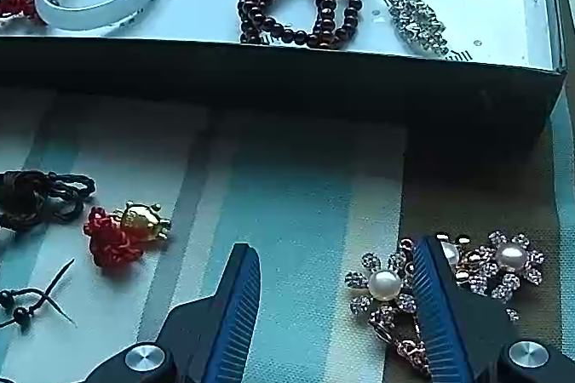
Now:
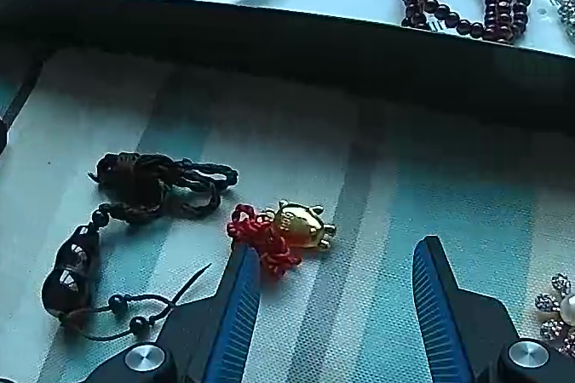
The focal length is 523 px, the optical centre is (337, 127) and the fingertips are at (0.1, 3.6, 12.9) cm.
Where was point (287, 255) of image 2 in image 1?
[127, 247]
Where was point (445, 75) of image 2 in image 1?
[275, 82]
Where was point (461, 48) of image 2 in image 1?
[286, 57]
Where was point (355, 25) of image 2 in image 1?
[196, 46]
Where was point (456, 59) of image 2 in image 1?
[282, 67]
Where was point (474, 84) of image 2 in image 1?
[302, 88]
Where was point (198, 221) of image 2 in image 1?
[66, 225]
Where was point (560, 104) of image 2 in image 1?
[382, 98]
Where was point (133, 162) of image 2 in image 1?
[14, 178]
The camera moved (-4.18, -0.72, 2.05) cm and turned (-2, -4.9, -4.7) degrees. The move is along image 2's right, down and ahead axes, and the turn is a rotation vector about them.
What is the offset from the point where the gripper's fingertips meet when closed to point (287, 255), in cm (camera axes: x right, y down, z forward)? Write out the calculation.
Same point in image 1: (127, 247)
Lens distortion: too large to triangulate
Depth by eye ≈ 13.7 cm
Right of the camera = (x − centre x) × depth ÷ focal length = (287 − 337) × 13.7 ÷ 523 = -1.3 cm
Down from the camera = (y − centre y) × depth ÷ focal length = (255 − 127) × 13.7 ÷ 523 = 3.4 cm
From the fingertips = (right, down, depth) − fingertips = (-1.3, 3.4, 13.7) − (0.1, 3.6, 12.9) = (-1.4, -0.2, 0.8) cm
If I closed now, would that point be between the fingertips? maybe
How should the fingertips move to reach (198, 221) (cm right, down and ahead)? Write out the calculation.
Same point in image 1: (66, 225)
Lens distortion: too large to triangulate
Depth by eye ≈ 15.6 cm
Right of the camera ≈ -4.3 cm
Down from the camera ≈ 2.9 cm
From the fingertips = (right, down, depth) − fingertips = (-4.3, 2.9, 15.6) − (0.1, 3.6, 12.9) = (-4.4, -0.7, 2.7) cm
If I closed now, would that point be between the fingertips? no
